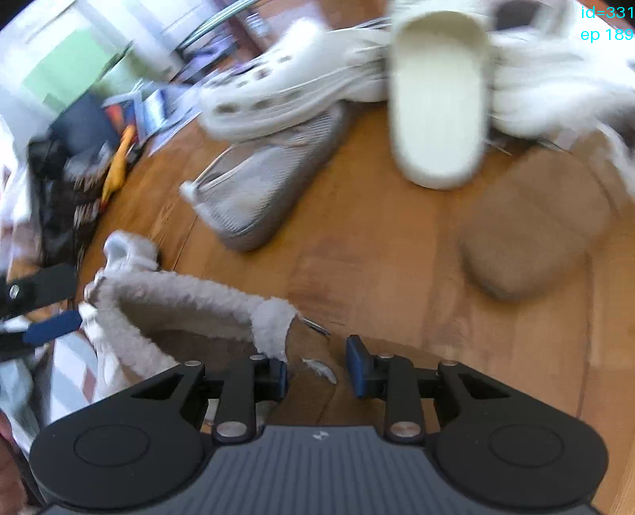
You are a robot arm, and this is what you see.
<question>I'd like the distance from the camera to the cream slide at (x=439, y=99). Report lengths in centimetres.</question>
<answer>23.2cm</answer>
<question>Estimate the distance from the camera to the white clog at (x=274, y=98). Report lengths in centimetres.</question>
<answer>27.5cm</answer>
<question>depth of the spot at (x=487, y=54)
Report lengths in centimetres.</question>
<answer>18.5cm</answer>
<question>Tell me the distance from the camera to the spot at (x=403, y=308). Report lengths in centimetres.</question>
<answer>24.4cm</answer>
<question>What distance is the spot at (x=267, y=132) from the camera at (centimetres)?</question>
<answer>30.0cm</answer>
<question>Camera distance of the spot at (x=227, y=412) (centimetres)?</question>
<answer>6.3cm</answer>
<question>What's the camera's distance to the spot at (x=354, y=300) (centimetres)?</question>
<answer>26.7cm</answer>
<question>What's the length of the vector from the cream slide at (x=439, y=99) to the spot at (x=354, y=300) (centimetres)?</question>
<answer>21.0cm</answer>
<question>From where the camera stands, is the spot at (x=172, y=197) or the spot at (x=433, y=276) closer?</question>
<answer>the spot at (x=433, y=276)</answer>
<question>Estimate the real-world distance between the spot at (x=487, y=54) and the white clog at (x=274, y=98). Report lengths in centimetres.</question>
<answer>22.2cm</answer>
